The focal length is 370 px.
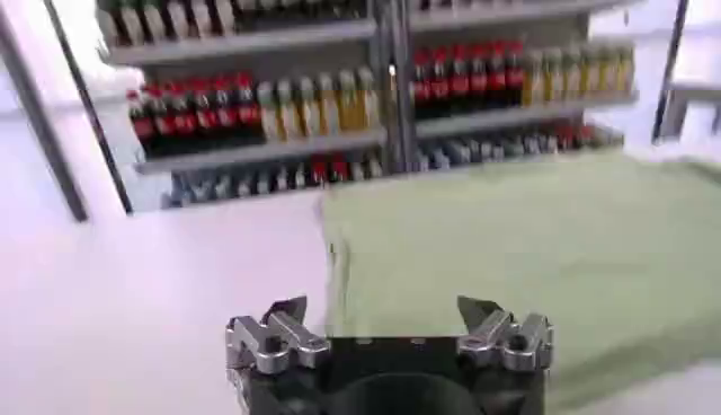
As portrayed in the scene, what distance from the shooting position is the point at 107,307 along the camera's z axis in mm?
376

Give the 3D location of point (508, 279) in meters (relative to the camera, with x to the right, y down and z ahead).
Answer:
(0.135, 0.061, 0.339)

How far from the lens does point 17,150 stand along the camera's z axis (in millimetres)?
1814

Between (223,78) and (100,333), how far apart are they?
1019mm

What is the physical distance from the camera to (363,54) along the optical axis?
1.266m

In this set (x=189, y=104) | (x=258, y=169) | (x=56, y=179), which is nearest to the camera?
(x=189, y=104)

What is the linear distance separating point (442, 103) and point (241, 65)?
0.667 m

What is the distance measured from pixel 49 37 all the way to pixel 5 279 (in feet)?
5.709

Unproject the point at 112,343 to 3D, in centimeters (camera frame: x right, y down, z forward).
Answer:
(-22.2, 11.7, 32.9)

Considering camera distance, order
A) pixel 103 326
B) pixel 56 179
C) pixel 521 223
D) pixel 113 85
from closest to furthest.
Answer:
1. pixel 103 326
2. pixel 521 223
3. pixel 113 85
4. pixel 56 179

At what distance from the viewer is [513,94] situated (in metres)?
1.204

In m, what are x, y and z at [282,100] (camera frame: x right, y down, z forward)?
(-0.246, -0.345, 1.151)

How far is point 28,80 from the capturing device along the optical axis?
1697mm

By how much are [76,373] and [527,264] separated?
0.404 metres

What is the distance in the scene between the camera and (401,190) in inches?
21.22

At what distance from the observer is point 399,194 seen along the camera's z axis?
526 mm

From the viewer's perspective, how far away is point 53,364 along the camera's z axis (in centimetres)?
31.4

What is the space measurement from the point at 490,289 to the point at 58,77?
216.0 centimetres

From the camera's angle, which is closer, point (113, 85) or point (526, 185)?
point (526, 185)

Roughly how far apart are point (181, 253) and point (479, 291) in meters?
0.348

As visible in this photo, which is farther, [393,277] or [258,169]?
[258,169]

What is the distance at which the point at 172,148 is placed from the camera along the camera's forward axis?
3.684 feet

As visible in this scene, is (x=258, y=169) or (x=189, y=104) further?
(x=258, y=169)
